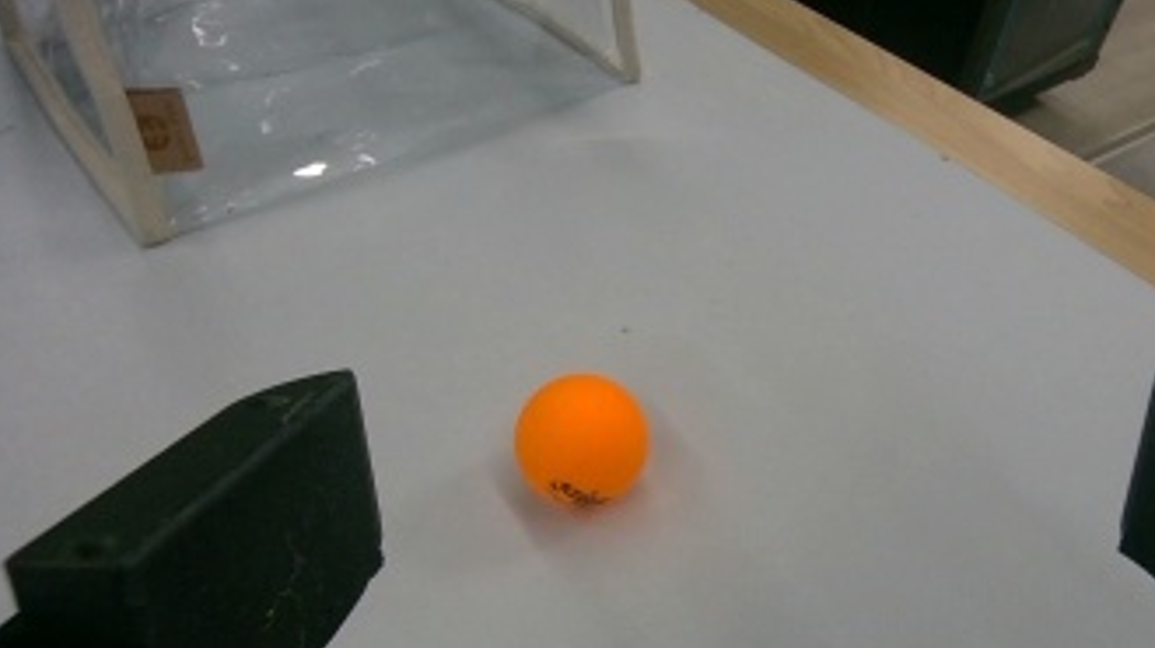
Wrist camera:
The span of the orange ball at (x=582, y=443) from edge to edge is 3.8 cm.
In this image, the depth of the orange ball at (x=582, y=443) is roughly 21.2 cm.
